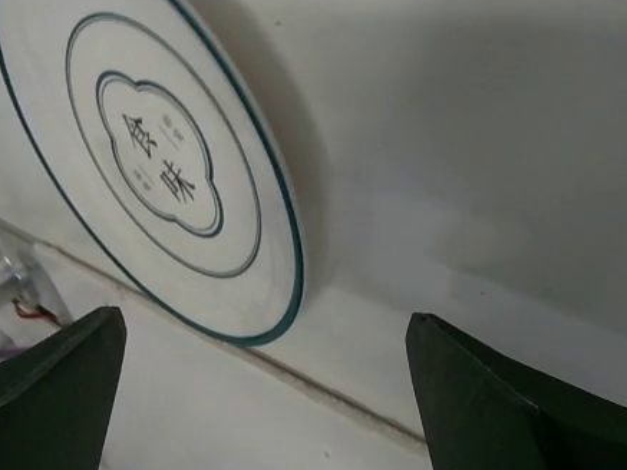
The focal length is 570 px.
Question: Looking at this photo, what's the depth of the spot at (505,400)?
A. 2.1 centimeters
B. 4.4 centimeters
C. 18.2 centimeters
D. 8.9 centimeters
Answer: D

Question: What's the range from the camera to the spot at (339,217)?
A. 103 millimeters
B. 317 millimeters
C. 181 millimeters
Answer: C

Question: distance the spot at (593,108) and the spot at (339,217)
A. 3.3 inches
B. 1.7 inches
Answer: A

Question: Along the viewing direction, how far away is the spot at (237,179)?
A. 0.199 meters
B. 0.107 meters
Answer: A

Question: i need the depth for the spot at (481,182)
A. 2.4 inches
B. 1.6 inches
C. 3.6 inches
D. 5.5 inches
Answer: D

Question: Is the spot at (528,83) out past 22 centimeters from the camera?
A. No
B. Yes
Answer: A

